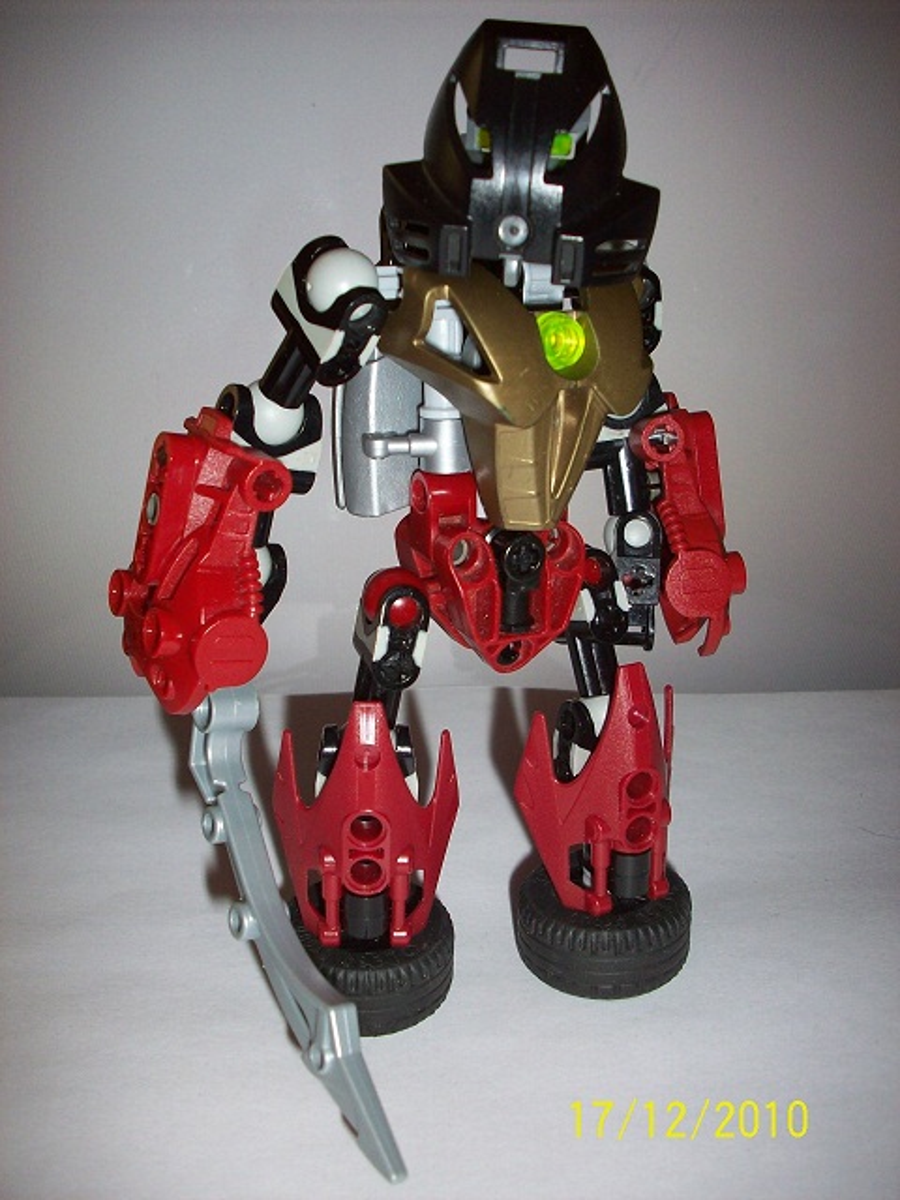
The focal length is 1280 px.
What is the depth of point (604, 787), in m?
0.21
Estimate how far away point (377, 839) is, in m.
0.20
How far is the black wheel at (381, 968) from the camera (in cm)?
22.0
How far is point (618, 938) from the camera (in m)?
0.22
